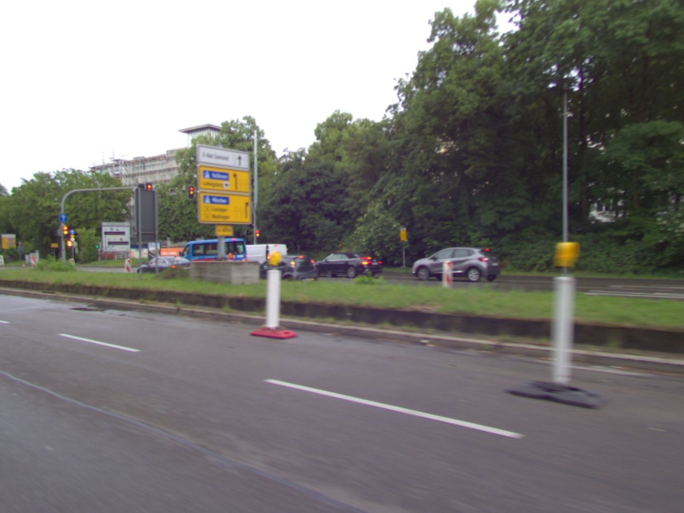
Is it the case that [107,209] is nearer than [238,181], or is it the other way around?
[238,181]

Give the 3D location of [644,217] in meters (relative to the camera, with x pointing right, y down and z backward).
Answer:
(15.47, -1.94, -26.92)

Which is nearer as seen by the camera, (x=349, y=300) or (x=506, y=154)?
(x=349, y=300)

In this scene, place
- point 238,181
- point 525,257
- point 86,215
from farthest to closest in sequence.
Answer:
1. point 86,215
2. point 525,257
3. point 238,181

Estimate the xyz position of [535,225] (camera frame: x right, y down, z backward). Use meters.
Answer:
(11.99, -1.91, -32.37)

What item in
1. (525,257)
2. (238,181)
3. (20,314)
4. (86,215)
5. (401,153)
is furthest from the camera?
(86,215)

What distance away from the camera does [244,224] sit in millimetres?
17490

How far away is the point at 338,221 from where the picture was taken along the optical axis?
43.0 m

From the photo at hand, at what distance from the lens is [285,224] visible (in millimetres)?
41248

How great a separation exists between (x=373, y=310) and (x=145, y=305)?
8083mm

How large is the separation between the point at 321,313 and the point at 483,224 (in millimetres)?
22136

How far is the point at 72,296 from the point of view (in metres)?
19.0

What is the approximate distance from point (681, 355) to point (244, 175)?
13.7 meters

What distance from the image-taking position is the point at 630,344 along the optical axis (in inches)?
296

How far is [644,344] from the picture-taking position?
746 centimetres

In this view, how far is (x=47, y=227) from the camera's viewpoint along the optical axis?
76.9m

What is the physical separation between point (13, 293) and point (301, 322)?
17.8 metres

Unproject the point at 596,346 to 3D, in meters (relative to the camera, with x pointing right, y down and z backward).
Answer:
(3.77, 1.30, -7.79)

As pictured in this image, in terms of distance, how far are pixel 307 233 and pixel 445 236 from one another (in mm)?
13546

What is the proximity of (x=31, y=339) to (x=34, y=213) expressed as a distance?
76971mm

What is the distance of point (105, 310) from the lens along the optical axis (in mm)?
16031

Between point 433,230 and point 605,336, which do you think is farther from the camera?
point 433,230

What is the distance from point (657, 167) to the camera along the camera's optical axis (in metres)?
26.6
